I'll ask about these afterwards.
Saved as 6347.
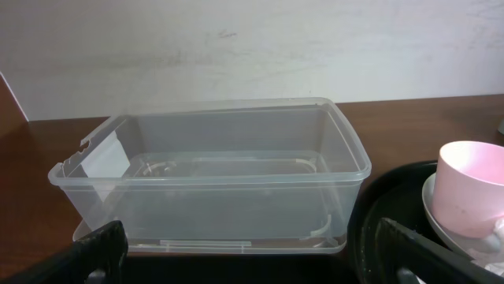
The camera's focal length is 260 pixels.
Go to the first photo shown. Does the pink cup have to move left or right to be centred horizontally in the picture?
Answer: Left.
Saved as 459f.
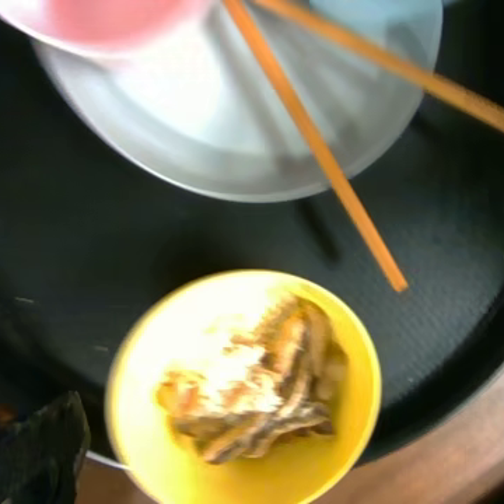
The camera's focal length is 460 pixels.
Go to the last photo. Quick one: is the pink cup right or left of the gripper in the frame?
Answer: Left.
